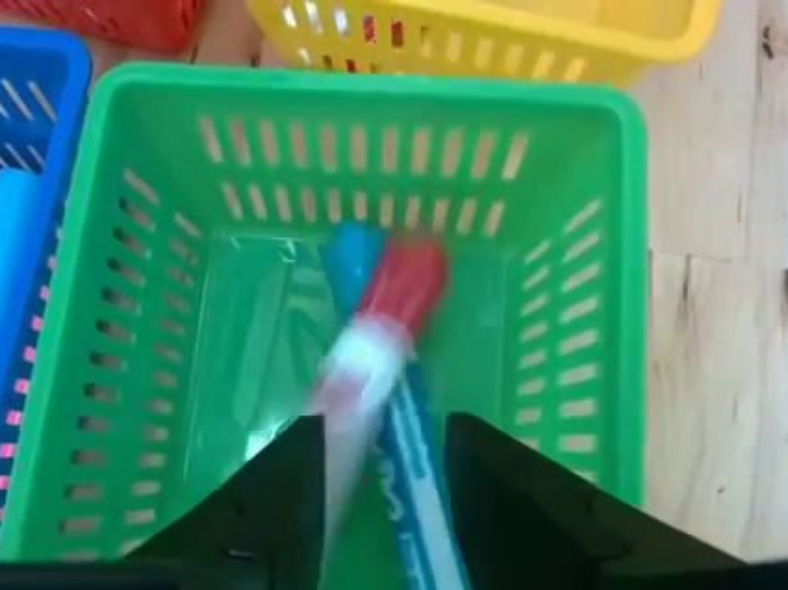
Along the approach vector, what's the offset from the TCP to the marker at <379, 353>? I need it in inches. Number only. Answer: 1.4
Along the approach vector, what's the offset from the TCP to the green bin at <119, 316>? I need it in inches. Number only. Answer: 1.2
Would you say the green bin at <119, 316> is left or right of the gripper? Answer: left
